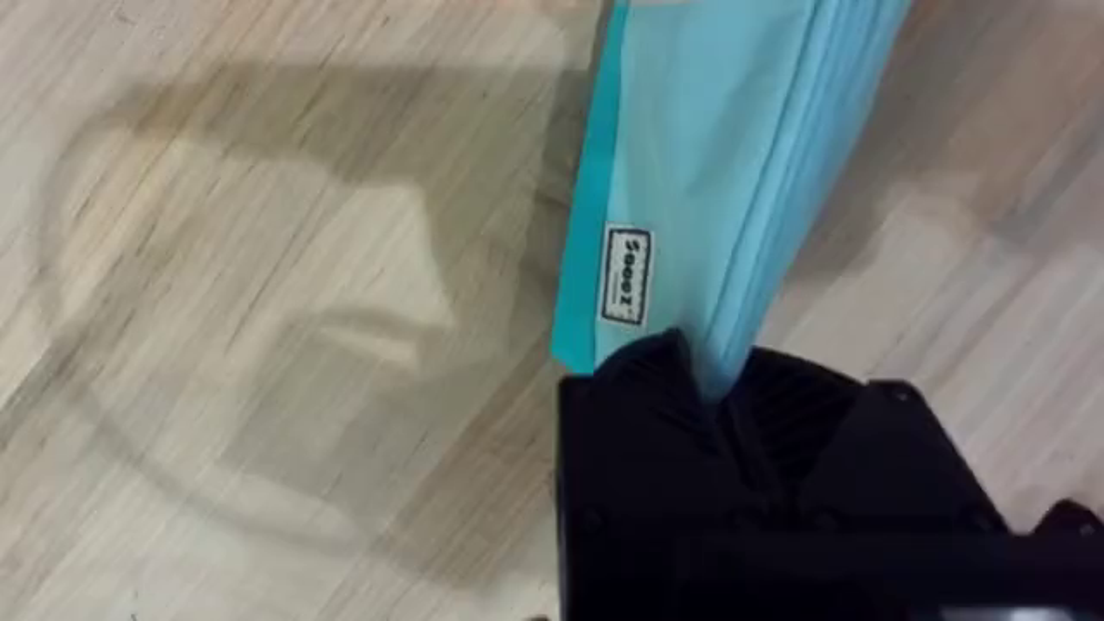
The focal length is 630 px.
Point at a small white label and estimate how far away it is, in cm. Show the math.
Location: (628, 275)
Opposite edges: (621, 323), (630, 228)
Size in pixels = sqrt((630 - 621)^2 + (323 - 228)^2) = 95 px
Actual size: about 3.0 cm
Distance = focal length * actual size / size in pixels = 630 * 3.0 / 95 = 19.9 cm
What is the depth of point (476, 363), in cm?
25.3
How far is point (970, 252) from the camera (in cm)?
29.4
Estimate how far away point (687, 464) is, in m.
0.136
